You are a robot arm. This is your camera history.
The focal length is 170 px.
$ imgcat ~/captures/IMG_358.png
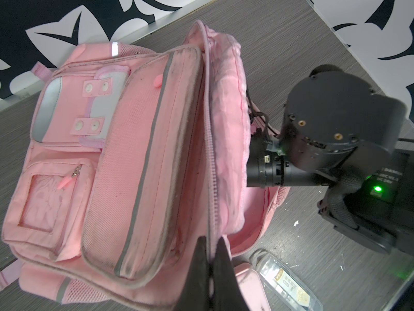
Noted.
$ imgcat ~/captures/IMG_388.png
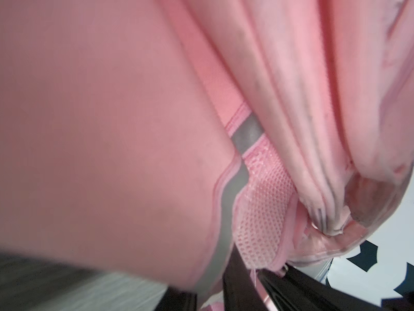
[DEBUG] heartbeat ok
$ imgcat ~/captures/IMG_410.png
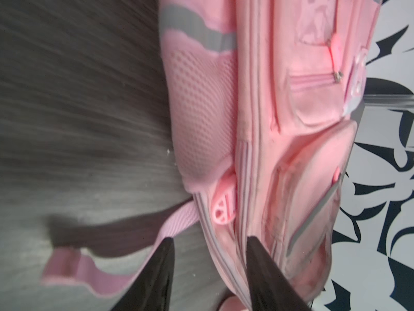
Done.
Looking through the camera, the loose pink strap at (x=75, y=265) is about 11 cm away.
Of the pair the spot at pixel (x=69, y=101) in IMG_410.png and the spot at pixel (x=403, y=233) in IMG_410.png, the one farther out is the spot at pixel (x=403, y=233) in IMG_410.png.
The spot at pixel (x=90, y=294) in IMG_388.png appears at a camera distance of 8 cm.
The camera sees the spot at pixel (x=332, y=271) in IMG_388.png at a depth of 69 cm.
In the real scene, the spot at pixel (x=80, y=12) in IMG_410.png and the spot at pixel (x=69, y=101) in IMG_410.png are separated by 4 cm, point to point.
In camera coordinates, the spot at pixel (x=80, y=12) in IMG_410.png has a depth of 9 cm.
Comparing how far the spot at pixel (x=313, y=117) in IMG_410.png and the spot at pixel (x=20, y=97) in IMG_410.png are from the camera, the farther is the spot at pixel (x=313, y=117) in IMG_410.png.
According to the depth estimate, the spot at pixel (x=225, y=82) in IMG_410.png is 10 cm from the camera.
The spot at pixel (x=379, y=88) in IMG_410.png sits 57 cm from the camera.
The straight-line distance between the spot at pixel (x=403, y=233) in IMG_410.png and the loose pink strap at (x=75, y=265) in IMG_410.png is 84 cm.
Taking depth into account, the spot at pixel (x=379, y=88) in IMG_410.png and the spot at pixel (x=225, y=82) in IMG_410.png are 76 cm apart.
